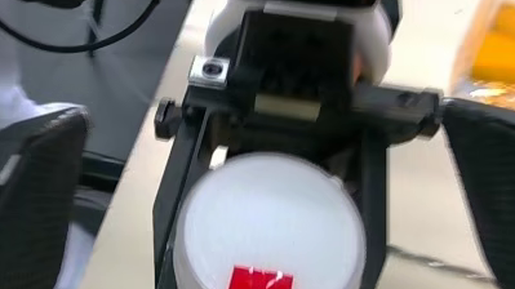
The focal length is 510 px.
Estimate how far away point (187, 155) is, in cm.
14.0
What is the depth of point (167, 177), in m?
0.138
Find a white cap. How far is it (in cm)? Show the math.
Position in the image: (270, 212)
Edges: (174, 256), (364, 256)
Span in pixels = 364 - 174 = 190 px
Actual span ≈ 3.7 cm
Distance from the camera = focal length × actual span / span in pixels = 510 × 3.7 / 190 = 9.9 cm
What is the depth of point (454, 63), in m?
0.391
